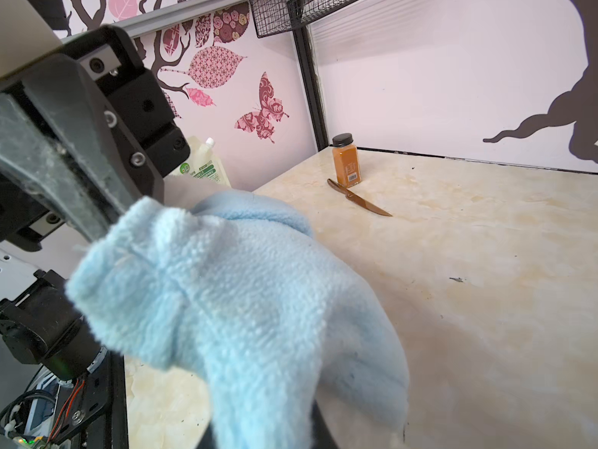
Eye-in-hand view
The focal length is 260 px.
Query: Which one's nearer, the light blue shirt at (247, 304) or the point at (498, 117)?
Result: light blue shirt at (247, 304)
Query: Determine whether the point at (332, 55) is positioned farther from the camera than the point at (514, 244).
Result: Yes.
Query: Relative to the camera, is the point at (521, 63) nearer than the point at (48, 428)?
Result: No.
Query: In this picture, how far from the camera is the point at (57, 343)? Use inches. Round it.
Result: 12
